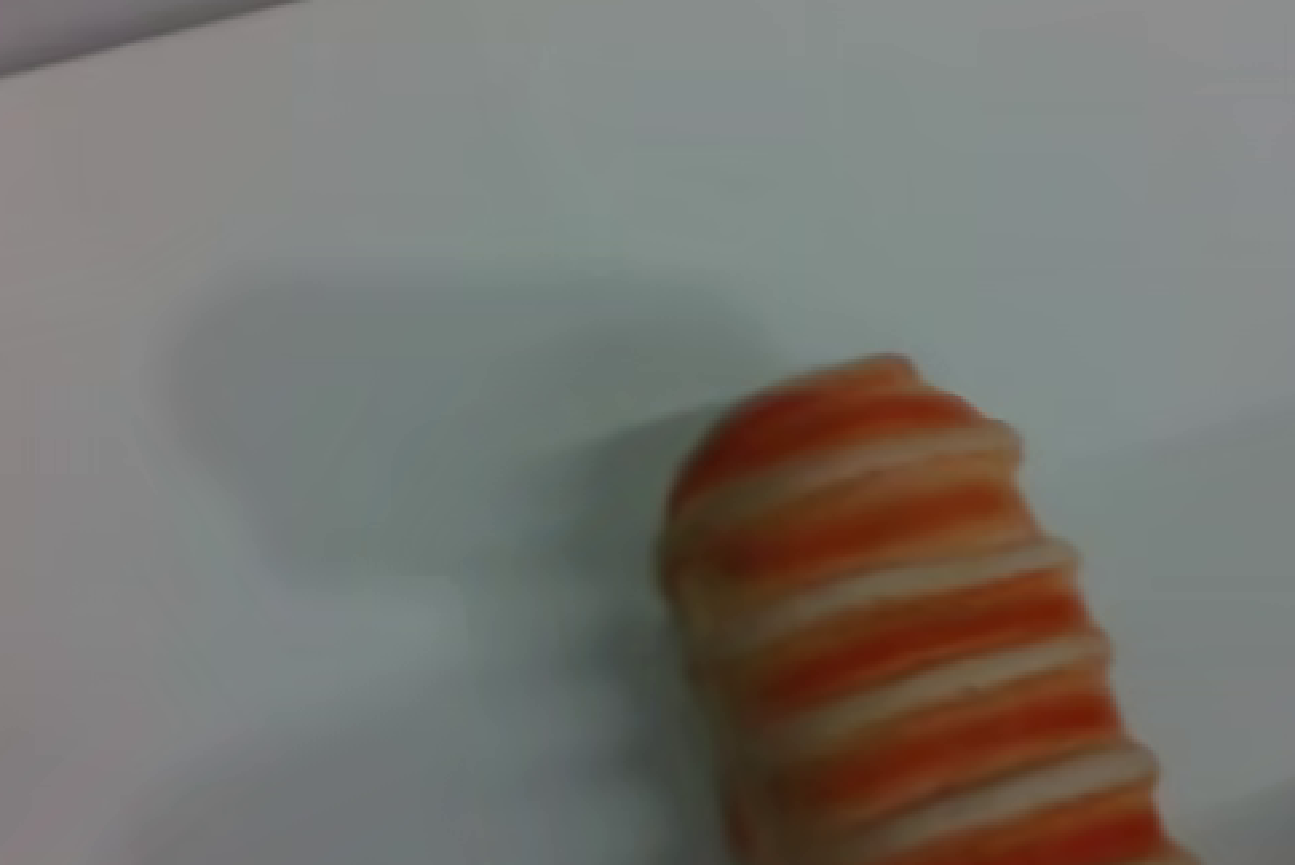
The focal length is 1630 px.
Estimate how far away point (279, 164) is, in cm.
30.7
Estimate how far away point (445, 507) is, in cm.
28.8
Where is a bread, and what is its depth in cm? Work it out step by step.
Position in the image: (940, 783)
Edges: (743, 862), (1128, 732)
Size in pixels = sqrt((1128 - 743)**2 + (862 - 732)**2) = 406 px
Real size ~ 5.8 cm
Depth = focal length * real size / size in pixels = 1630 * 5.8 / 406 = 23.3 cm
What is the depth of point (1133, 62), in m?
0.32
